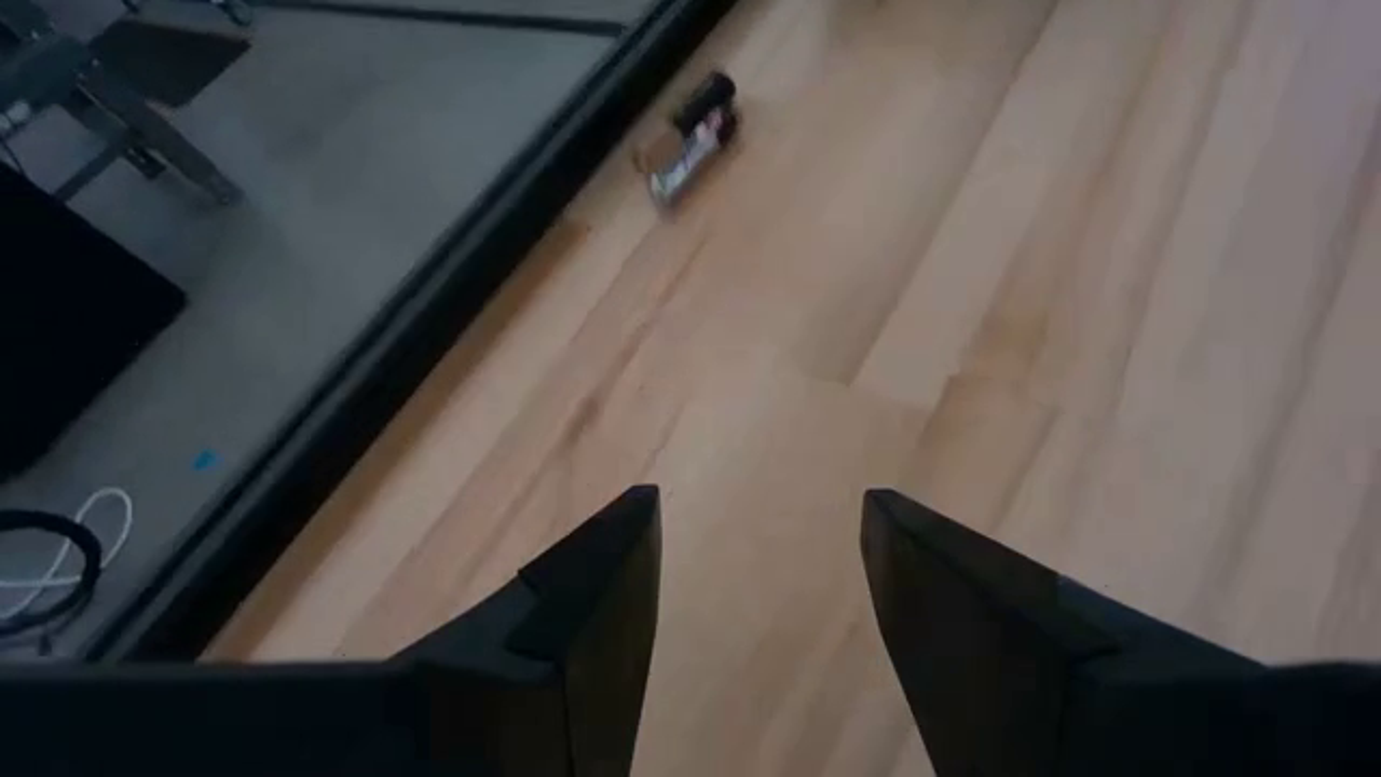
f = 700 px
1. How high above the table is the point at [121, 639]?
18 millimeters
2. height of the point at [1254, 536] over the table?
0 millimeters
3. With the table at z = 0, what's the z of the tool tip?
59 millimeters
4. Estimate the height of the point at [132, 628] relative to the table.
17 millimeters
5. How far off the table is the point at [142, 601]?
18 millimeters
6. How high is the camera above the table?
160 millimeters
